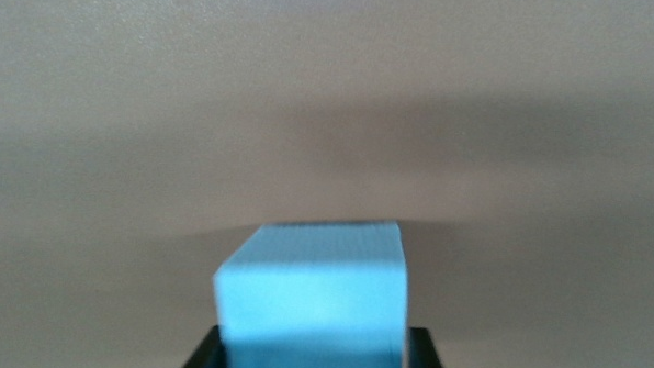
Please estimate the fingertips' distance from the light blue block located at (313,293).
Around 0.039 m to the light blue block located at (313,293).
